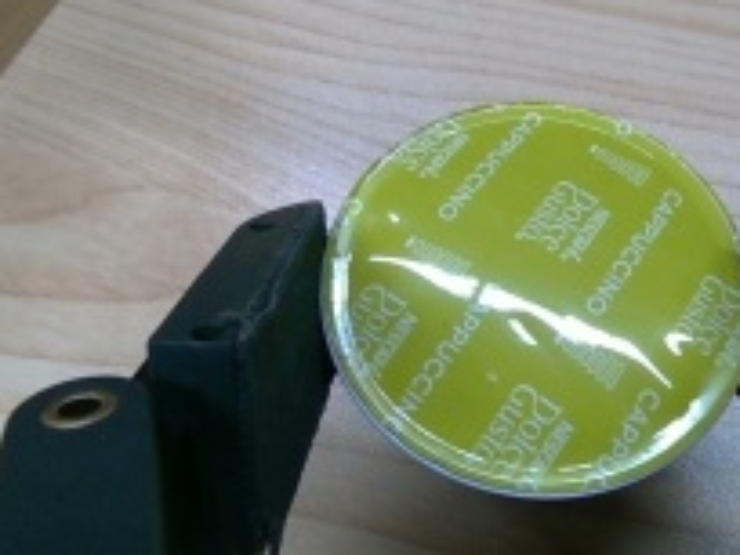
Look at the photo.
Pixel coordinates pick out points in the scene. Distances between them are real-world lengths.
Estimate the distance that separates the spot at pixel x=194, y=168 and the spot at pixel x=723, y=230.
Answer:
0.106 meters
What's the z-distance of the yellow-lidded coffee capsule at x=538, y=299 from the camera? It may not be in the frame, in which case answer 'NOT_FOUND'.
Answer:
0.082 meters
